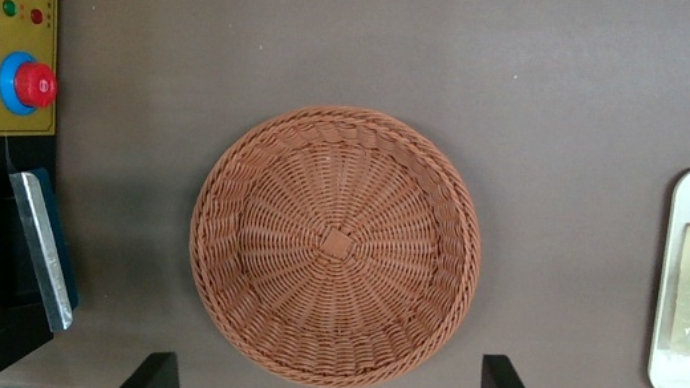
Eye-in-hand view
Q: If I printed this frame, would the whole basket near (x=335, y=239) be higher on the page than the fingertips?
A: Yes.
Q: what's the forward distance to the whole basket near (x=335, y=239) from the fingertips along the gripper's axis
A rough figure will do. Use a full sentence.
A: In the pointing direction, the distance still to close between the jaws and the whole basket near (x=335, y=239) is 15 in.
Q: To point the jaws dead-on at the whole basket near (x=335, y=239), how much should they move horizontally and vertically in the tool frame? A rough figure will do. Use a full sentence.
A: The in-plane displacement from the gripper axis to the whole basket near (x=335, y=239) amounts to 1 in to the left and 2 in down.
